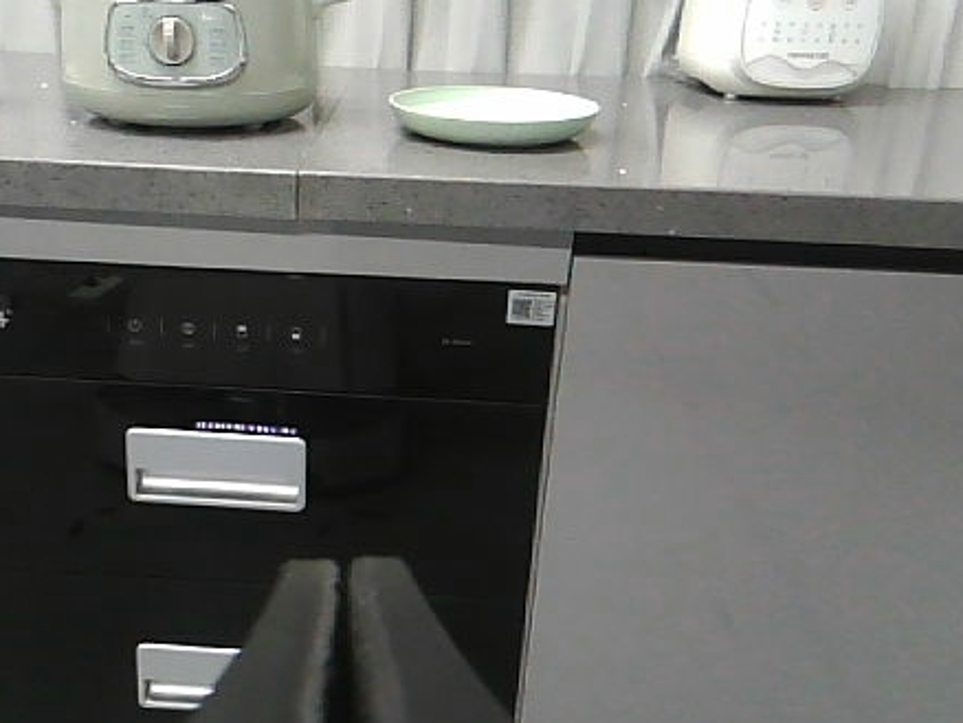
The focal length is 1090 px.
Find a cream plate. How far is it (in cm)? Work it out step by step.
Location: (511, 126)
Edges: (399, 116), (594, 116)
Span in pixels = 594 - 399 = 195 px
True span ≈ 17.5 cm
Depth = focal length * true span / span in pixels = 1090 * 17.5 / 195 = 97.8 cm
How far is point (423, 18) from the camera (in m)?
1.447
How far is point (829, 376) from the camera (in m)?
0.917
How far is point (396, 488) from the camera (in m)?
0.998
